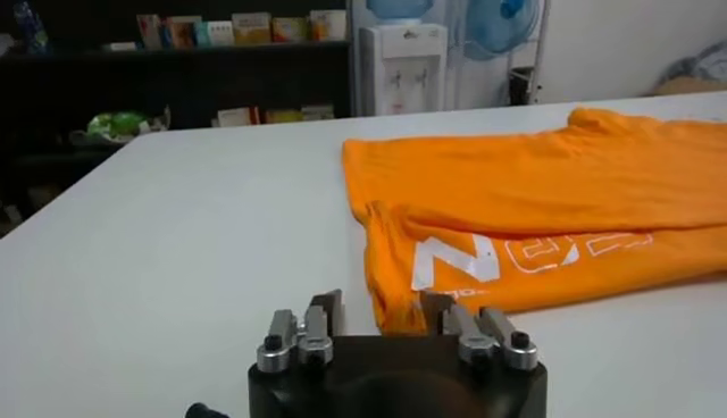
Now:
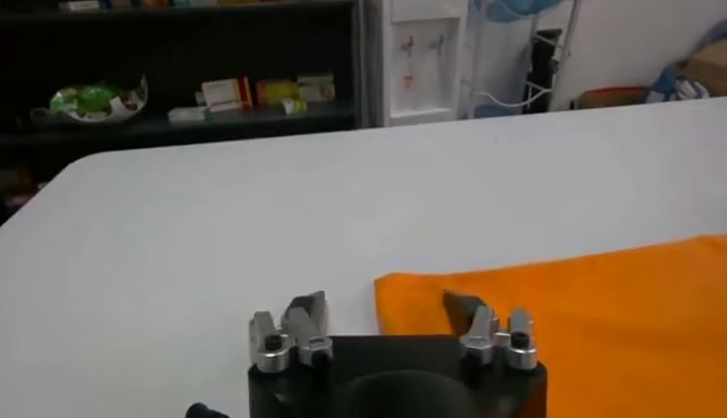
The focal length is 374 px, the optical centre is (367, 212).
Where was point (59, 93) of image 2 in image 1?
[96, 118]
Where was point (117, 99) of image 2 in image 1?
[145, 123]
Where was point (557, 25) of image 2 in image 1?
[529, 63]
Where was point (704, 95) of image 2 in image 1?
hidden
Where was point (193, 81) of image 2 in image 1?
[210, 109]
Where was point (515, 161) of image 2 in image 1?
[445, 134]
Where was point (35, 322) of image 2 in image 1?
[136, 201]
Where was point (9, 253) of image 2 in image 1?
[110, 177]
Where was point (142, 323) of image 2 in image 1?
[198, 200]
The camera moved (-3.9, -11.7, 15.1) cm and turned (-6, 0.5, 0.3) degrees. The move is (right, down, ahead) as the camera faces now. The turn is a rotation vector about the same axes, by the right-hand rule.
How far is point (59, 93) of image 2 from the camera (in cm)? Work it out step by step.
Same point in image 1: (96, 118)
Lens distortion: small
Without the rotation = (96, 118) rotated by (6, -0.5, -0.3) degrees = (81, 76)
Parallax in x = 81 - 59 = 22 px
Pixels from centre = 81 - 367 = -286 px
Depth = (focal length * move right - pixels from centre * move ahead) / parallax = (374 * (-3.9) - (-286) * 15.1) / 22 = (-1458.6 - (-4318.6)) / 22 = 2860 / 22 = 130.0 cm
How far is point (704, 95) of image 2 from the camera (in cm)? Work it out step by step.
Same point in image 1: hidden, so can't triangulate
Depth by eye ≈ 165.4 cm
